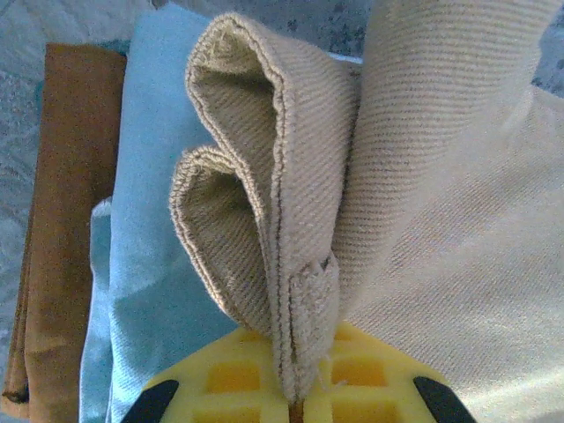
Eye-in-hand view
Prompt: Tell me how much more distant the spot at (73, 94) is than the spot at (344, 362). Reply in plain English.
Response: 4.2 inches.

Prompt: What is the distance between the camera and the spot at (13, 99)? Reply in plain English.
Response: The spot at (13, 99) sits about 9.9 inches away.

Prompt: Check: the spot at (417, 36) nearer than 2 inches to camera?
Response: no

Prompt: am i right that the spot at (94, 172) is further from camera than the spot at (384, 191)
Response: yes

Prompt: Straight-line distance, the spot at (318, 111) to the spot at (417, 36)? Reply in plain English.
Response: About 1.2 inches apart.

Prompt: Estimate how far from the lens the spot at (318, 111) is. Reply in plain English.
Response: It's about 2.7 inches away.

